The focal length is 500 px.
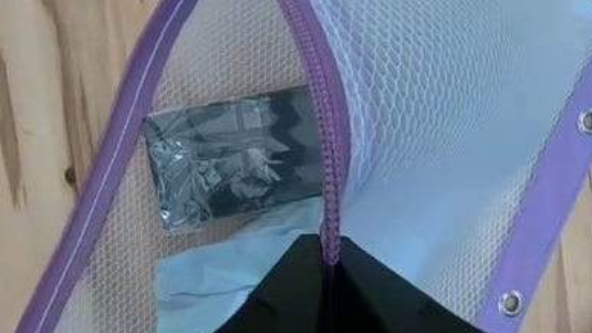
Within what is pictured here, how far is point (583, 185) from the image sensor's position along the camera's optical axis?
0.912 feet

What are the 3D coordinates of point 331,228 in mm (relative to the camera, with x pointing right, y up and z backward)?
(7, -12, -99)

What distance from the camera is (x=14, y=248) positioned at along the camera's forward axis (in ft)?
0.824

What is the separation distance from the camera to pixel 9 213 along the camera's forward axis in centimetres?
25.1

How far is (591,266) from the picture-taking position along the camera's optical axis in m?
0.279

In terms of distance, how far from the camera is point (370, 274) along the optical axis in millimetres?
82

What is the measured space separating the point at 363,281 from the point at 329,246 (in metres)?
0.016

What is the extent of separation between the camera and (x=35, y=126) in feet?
0.825

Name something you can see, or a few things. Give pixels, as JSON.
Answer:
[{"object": "silver packet", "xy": [236, 161]}]

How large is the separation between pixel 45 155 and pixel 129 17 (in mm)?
84

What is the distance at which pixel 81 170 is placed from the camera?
253 millimetres

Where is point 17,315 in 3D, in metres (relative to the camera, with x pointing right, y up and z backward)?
(-0.146, -0.078, -0.251)

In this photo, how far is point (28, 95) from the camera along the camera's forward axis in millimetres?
251
